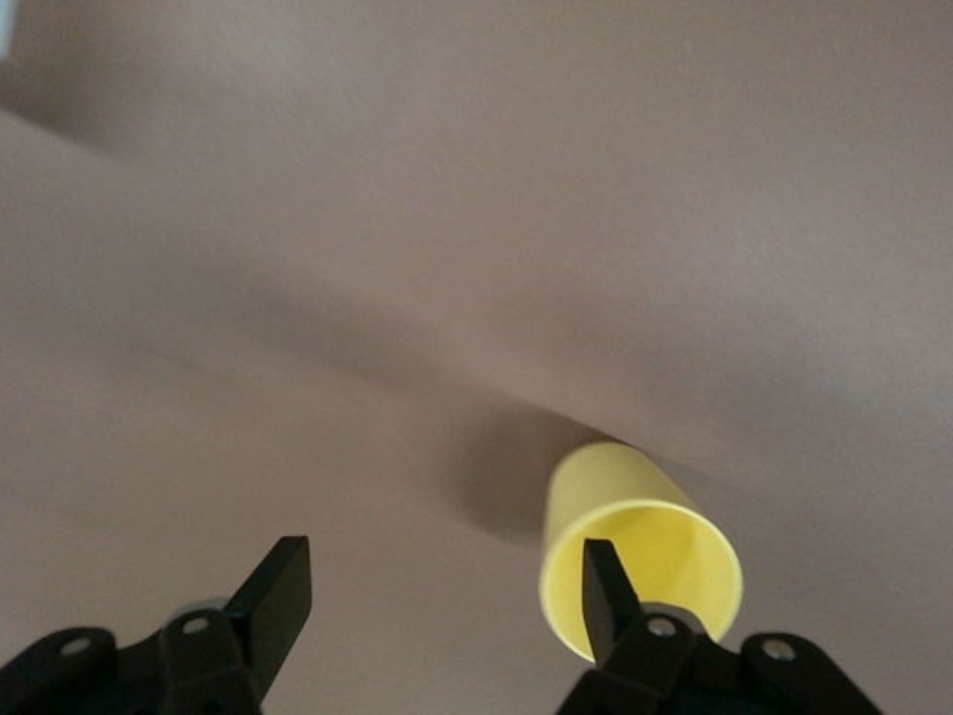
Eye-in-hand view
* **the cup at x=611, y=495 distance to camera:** 9 inches.
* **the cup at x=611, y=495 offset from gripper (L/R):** Right: 2 inches.
